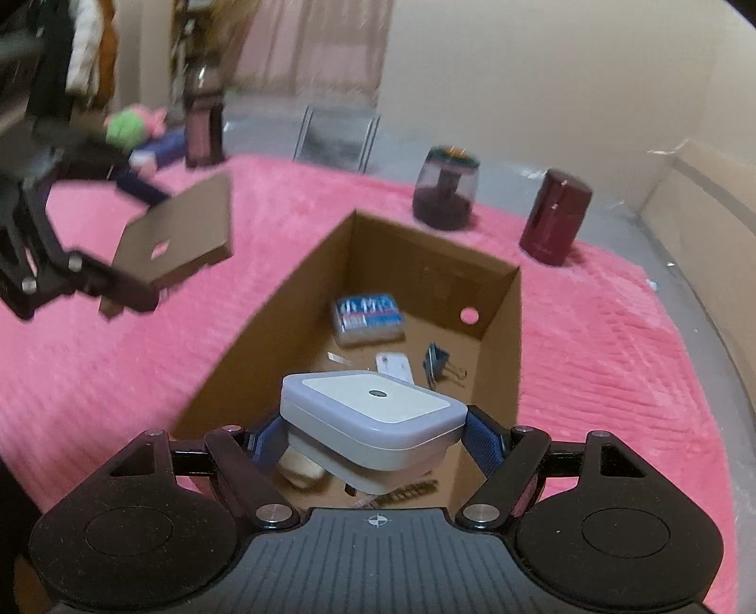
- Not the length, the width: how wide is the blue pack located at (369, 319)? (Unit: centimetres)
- about 8.5 centimetres
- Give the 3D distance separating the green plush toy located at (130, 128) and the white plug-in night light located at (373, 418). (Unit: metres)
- about 1.104 metres
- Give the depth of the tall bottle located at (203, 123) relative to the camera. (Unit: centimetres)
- about 72.7 centimetres
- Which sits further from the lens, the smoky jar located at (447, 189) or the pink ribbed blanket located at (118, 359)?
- the smoky jar
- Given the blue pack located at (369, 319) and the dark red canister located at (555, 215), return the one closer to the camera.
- the blue pack
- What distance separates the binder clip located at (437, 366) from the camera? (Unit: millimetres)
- about 395 millimetres
